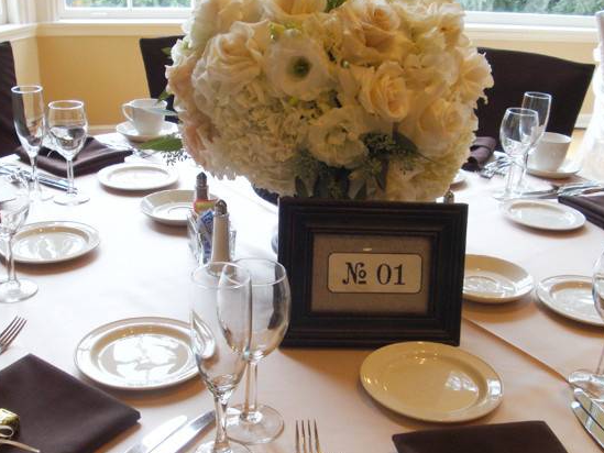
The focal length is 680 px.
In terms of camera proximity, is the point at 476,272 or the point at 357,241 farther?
the point at 476,272

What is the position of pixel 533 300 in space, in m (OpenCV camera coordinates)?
(0.41, 0.13, 1.22)

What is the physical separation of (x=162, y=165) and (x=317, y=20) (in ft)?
2.86

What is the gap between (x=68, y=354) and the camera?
0.99m

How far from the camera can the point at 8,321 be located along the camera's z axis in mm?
1055

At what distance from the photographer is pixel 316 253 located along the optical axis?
1.04 meters

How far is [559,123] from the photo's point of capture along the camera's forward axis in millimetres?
2213

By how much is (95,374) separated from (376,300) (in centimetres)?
43

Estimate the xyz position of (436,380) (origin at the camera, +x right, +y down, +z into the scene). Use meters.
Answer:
(0.19, 0.22, 0.98)

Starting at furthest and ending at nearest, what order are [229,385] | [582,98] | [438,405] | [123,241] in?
[582,98] > [123,241] > [438,405] > [229,385]

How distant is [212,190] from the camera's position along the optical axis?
5.26 feet

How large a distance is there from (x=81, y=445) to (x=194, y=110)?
54 centimetres

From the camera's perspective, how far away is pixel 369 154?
1.02 meters

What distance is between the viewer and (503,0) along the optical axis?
195 inches

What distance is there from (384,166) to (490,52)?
1406mm

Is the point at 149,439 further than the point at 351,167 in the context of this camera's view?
No

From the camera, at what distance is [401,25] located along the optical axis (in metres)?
0.98

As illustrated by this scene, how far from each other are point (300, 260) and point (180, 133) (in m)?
0.30

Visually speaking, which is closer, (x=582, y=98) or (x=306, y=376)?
(x=306, y=376)

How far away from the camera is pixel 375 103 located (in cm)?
95

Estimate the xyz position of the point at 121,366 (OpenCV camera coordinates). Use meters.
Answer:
(-0.25, 0.20, 0.96)

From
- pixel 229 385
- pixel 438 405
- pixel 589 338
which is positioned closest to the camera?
pixel 229 385

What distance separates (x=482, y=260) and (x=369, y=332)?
0.36 metres
